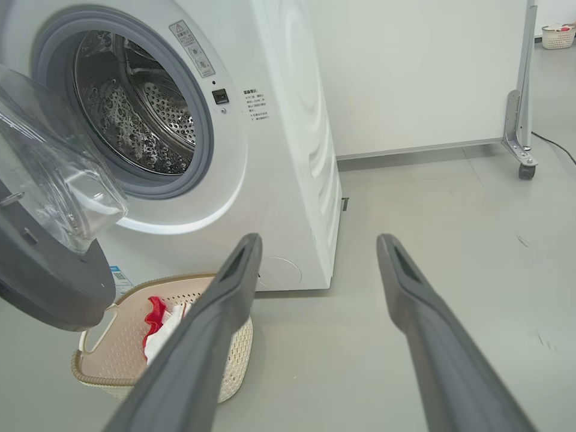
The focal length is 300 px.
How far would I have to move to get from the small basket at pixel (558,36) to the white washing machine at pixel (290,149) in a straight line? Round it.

277 cm

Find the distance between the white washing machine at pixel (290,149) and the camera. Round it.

47 cm

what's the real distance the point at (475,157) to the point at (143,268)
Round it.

109 cm

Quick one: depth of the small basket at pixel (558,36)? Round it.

196 cm

